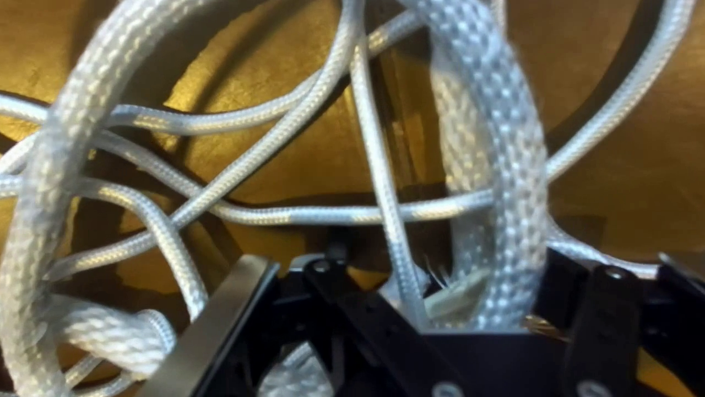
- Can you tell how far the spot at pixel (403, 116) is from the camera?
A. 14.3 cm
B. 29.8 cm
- A
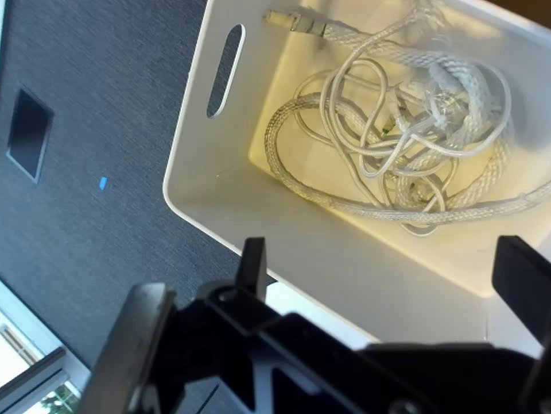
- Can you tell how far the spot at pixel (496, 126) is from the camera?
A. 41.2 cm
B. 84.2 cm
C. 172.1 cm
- A
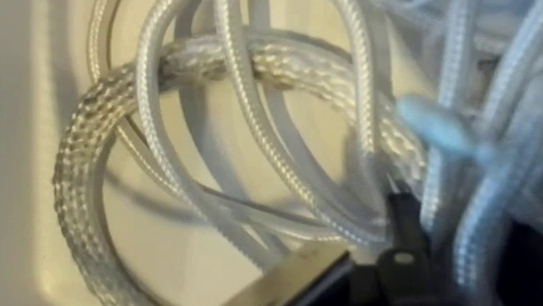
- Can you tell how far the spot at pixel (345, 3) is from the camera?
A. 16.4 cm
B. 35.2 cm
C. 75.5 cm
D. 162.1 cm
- A
